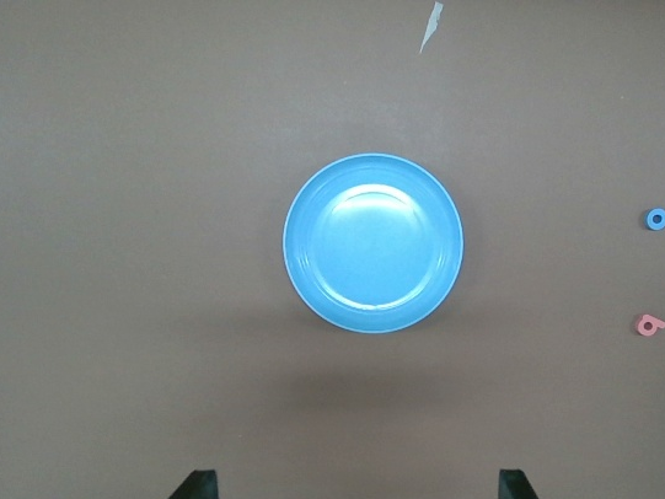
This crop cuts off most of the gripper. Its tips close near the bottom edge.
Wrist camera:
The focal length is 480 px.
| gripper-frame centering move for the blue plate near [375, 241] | left by 0.3 inches and up by 3.8 inches |
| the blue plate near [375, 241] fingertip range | 15.8 inches |
